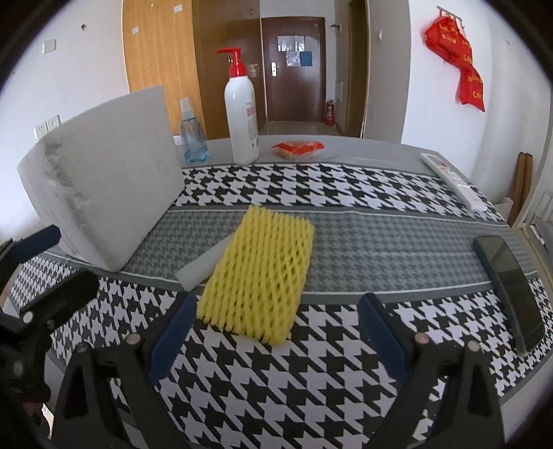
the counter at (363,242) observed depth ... 7.7 inches
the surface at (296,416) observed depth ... 3.7 inches
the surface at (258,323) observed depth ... 5.2 inches
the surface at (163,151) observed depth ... 8.9 inches
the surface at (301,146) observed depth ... 12.7 inches
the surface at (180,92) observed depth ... 41.7 inches
